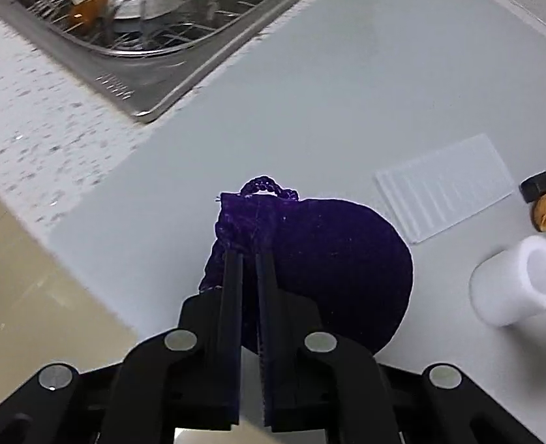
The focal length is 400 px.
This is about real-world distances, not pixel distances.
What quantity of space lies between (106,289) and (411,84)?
0.256 m

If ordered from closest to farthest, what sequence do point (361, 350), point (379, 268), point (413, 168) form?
point (361, 350)
point (379, 268)
point (413, 168)

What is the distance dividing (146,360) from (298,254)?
0.215 ft

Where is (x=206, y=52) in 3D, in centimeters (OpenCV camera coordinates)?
(-4.5, -11.6, 25.6)

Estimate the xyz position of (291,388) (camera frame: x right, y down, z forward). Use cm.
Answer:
(0.4, 3.3, 7.4)

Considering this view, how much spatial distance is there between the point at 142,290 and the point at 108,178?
68mm

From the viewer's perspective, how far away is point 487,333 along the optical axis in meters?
0.213

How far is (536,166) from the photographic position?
0.906ft

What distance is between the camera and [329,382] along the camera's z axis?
2.97 inches

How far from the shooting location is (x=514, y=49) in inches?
13.46

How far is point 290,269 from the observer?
127 millimetres

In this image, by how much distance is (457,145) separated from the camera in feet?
0.876

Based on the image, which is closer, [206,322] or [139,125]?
[206,322]

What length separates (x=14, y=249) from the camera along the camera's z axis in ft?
3.135

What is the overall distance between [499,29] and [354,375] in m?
0.434

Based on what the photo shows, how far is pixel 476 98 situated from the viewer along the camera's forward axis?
294 mm

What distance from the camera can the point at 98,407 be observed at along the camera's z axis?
0.228 ft

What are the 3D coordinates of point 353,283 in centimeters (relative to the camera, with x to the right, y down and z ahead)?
(2.6, 2.0, 12.7)

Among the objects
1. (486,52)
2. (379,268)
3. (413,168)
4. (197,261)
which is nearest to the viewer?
(379,268)

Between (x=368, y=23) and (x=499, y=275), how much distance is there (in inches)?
9.16

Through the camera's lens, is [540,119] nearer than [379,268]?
No

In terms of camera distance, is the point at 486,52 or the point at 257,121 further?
the point at 486,52

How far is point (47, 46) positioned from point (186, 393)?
0.274 meters
